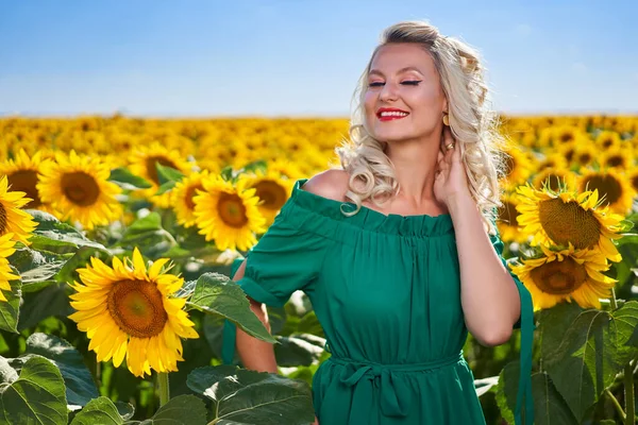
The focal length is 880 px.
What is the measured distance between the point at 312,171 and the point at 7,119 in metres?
8.86

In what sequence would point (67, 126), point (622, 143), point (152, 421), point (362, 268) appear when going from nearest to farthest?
point (152, 421) → point (362, 268) → point (622, 143) → point (67, 126)

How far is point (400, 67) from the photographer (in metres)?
2.47

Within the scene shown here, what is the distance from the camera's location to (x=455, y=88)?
2.50 meters

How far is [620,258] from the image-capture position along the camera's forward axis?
267cm

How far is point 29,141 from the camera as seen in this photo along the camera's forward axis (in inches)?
332

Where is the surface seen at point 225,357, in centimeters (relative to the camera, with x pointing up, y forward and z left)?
(-41, 245, 26)

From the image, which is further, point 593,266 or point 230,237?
point 230,237

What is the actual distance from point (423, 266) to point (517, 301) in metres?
0.30

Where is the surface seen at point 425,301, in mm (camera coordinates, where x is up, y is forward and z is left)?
(-243, 2400, -293)

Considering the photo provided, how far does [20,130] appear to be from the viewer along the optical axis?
9289 mm

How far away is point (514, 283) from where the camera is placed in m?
2.49

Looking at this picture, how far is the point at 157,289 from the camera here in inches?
75.0

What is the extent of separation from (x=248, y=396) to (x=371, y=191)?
0.74 metres

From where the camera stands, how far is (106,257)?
3.20 metres

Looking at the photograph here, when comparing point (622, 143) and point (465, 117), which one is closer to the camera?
point (465, 117)

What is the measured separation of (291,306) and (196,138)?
30.5ft

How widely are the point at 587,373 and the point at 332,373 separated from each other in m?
0.78

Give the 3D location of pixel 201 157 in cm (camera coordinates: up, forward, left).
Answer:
(50, 799, 107)

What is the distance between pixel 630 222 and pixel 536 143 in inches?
329

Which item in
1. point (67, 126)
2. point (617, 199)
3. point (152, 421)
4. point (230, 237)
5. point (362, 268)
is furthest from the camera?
point (67, 126)

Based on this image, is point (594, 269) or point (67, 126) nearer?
point (594, 269)

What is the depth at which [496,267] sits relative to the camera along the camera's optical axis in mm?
2398
